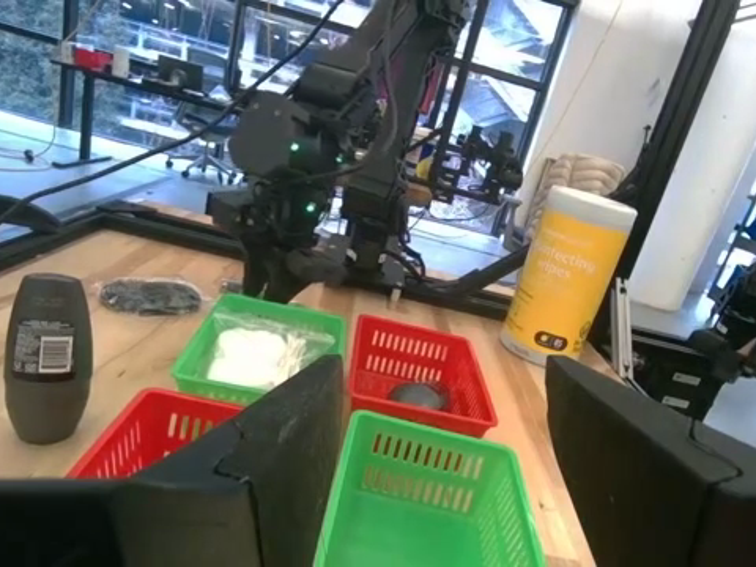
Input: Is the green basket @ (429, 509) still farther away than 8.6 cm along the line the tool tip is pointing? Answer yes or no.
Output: yes
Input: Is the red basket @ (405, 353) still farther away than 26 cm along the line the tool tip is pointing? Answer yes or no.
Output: yes
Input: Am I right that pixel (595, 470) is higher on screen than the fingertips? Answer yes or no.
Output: no
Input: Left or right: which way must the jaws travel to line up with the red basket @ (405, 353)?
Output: left
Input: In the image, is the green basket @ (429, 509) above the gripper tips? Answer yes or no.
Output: no
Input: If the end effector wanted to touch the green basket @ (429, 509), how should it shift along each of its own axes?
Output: right: 0.5 cm, down: 20.7 cm, forward: 18.1 cm
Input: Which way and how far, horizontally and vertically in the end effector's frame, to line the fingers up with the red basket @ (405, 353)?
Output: left: 1.3 cm, down: 17.9 cm
